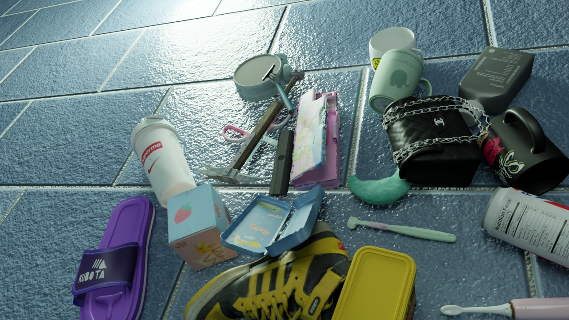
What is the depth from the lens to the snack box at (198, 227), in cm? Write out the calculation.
Edges: (186, 191), (213, 265)
True size across the line of sight ~ 12.7 cm
Size in the image = sqrt((213 - 186)**2 + (265 - 191)**2) = 79 px
Focal length ~ 410 px
Depth = focal length * true size / size in the image = 410 * 12.7 / 79 = 65.9 cm
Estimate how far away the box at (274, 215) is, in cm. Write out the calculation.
Edges: (221, 234), (316, 218)
True size across the line of sight ~ 14.1 cm
Size in the image = sqrt((316 - 221)**2 + (234 - 218)**2) = 96 px
Depth = focal length * true size / size in the image = 410 * 14.1 / 96 = 60.2 cm
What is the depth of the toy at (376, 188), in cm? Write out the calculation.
Edges: (351, 192), (411, 184)
True size across the line of sight ~ 9.6 cm
Size in the image = sqrt((411 - 351)**2 + (192 - 184)**2) = 61 px
Depth = focal length * true size / size in the image = 410 * 9.6 / 61 = 64.5 cm
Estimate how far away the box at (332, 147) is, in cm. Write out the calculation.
Edges: (318, 93), (315, 186)
True size across the line of sight ~ 16.9 cm
Size in the image = sqrt((318 - 315)**2 + (186 - 93)**2) = 93 px
Depth = focal length * true size / size in the image = 410 * 16.9 / 93 = 74.5 cm
